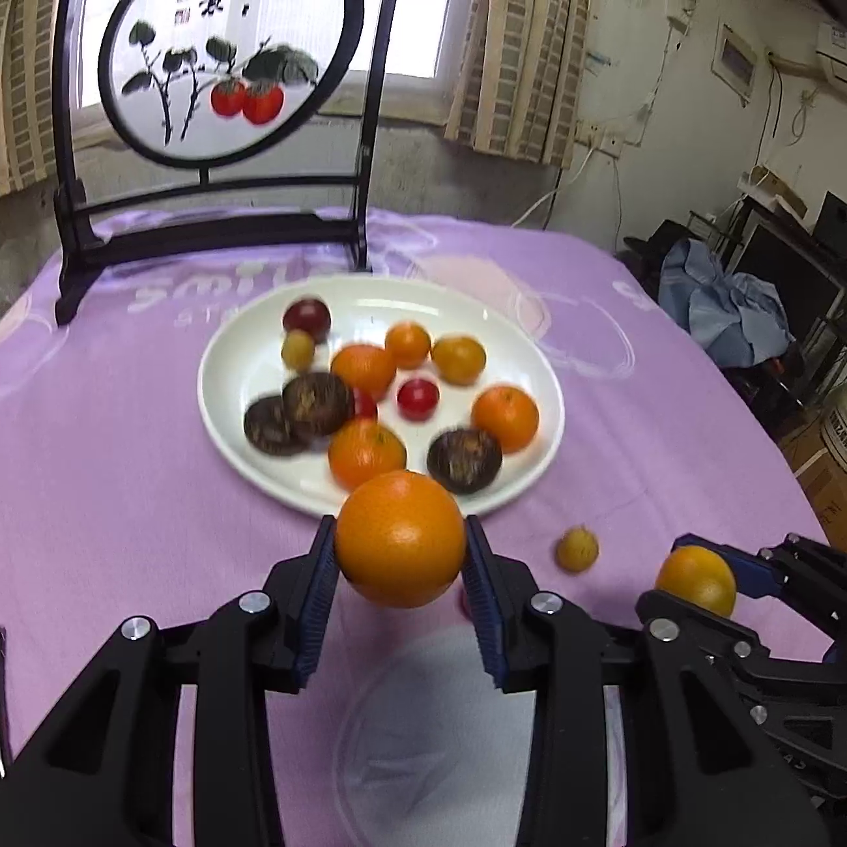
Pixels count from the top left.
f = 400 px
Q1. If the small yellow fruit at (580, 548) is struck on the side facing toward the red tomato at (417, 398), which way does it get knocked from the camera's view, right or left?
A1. Right

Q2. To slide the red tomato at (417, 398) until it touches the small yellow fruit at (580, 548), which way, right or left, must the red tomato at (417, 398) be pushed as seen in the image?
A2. Right

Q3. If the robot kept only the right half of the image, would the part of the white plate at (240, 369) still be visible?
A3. No

